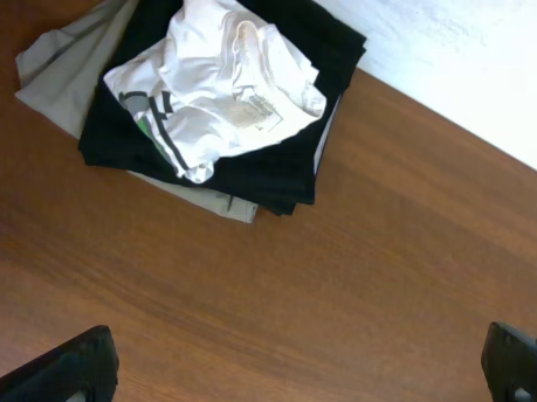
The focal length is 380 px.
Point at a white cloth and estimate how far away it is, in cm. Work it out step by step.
Pixel: (220, 97)
Endpoints: (152, 138), (281, 36)
Apparent span = sqrt((281 - 152)**2 + (138 - 36)**2) = 164 px
Physical span ~ 17.6 cm
Depth = focal length * physical span / apparent span = 380 * 17.6 / 164 = 40.8 cm
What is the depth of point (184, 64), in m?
0.414
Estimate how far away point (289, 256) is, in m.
0.458
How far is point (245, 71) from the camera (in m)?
0.414
